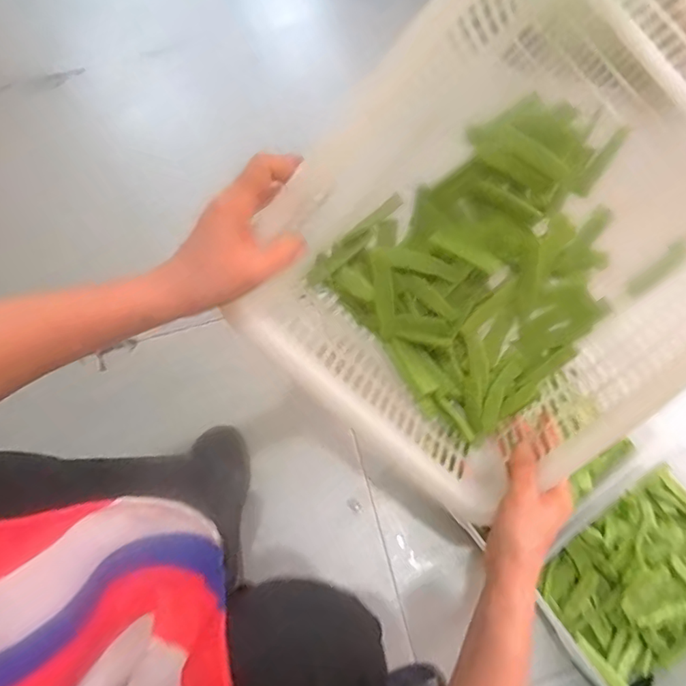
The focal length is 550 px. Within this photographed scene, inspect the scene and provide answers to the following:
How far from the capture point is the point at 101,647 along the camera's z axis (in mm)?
364

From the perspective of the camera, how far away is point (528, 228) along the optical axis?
0.446 meters

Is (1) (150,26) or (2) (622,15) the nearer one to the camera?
(2) (622,15)

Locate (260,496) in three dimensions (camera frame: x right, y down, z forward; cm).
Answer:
(-10.6, 21.2, 78.0)

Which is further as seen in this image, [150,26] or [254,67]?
[254,67]

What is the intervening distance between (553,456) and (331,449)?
398 millimetres

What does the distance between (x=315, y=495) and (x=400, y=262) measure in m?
0.417

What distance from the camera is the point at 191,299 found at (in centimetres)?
39.0

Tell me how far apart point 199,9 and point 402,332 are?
161.1 cm

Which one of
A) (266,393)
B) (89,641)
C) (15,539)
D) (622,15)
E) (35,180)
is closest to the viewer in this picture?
(15,539)

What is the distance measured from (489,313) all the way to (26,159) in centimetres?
126.7

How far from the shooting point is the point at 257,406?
80.1cm

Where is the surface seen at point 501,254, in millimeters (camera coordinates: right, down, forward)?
(139, -76, 455)

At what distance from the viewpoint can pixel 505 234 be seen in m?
0.449

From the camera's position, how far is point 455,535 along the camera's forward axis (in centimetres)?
70.0

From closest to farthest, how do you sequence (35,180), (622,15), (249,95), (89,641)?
(89,641) → (622,15) → (35,180) → (249,95)

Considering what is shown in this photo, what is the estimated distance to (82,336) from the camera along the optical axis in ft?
1.240

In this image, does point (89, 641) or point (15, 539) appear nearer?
point (15, 539)

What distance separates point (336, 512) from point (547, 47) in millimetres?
603

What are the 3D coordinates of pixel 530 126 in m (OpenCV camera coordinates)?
(0.150, -0.171, 0.412)

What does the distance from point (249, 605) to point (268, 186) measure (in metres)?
0.264

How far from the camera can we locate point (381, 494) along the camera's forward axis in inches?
29.47

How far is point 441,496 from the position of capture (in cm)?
45.4
